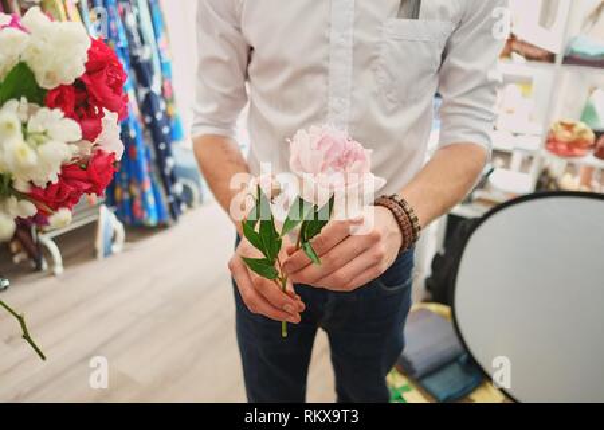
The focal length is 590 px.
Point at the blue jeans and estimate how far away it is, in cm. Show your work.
Location: (346, 335)
Edges: (243, 372), (410, 307)
Apparent size = √((410 - 243)² + (372 - 307)²) = 179 px
Actual size ≈ 37.5 cm
Depth = focal length × actual size / apparent size = 590 × 37.5 / 179 = 123.6 cm
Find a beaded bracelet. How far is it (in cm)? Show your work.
Location: (403, 218)
Edges: (388, 196), (416, 241)
Apparent size = √((416 - 388)² + (241 - 196)²) = 53 px
Actual size ≈ 7.9 cm
Depth = focal length × actual size / apparent size = 590 × 7.9 / 53 = 87.9 cm
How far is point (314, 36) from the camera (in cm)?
96.8
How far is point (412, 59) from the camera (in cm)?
97.9
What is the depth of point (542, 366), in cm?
131.8
